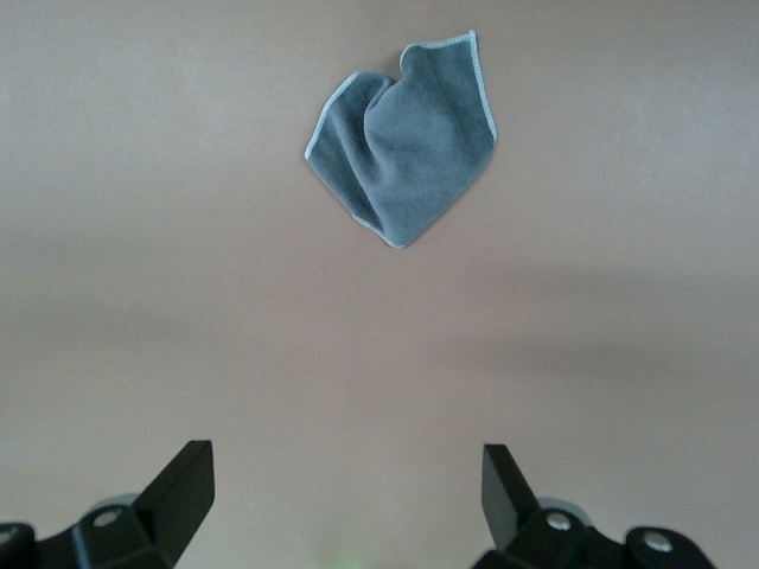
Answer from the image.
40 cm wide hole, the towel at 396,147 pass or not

Yes.

